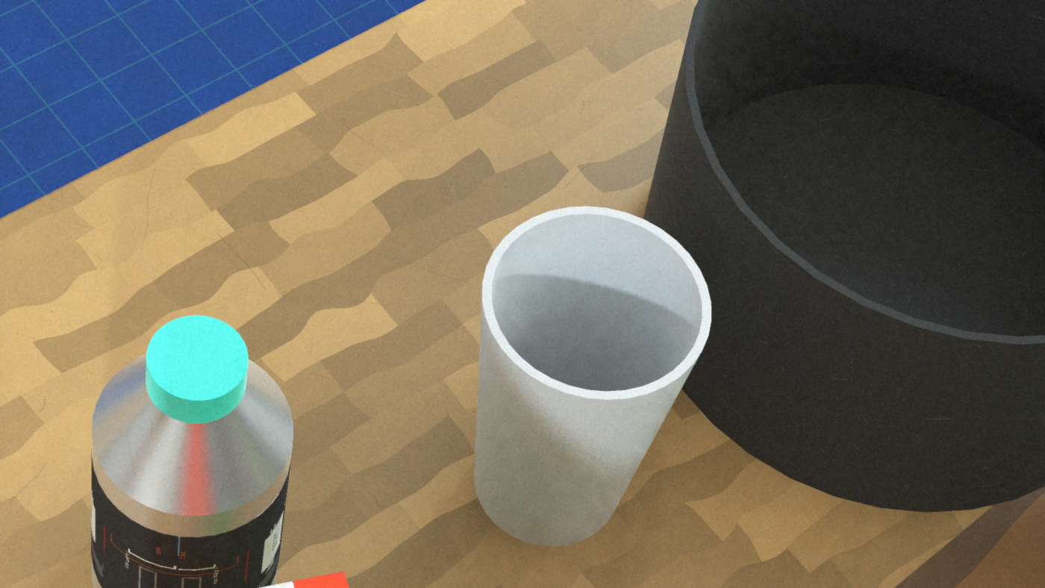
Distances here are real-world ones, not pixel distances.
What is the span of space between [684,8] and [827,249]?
0.127 metres

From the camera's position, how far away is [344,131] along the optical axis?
40.21 inches

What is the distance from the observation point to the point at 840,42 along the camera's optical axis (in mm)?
1039

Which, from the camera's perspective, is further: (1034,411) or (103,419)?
(1034,411)

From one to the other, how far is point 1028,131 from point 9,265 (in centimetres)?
39.5

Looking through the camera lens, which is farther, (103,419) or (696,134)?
(696,134)

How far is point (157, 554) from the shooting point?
83.8 centimetres

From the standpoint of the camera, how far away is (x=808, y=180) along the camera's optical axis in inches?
40.63

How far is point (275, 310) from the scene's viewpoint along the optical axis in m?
0.972

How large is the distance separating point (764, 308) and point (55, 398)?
9.79 inches

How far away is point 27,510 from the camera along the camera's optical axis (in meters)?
0.914

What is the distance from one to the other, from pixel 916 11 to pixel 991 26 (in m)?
0.029

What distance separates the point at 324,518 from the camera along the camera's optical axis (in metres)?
0.927

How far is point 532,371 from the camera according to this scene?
2.739 ft

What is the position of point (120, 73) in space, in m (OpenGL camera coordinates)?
(-0.318, 0.174, -2.133)

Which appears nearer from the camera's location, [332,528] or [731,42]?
[332,528]

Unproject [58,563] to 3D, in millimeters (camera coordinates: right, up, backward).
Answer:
(-155, -90, -904)

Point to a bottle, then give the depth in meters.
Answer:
[189, 465], 0.809 meters
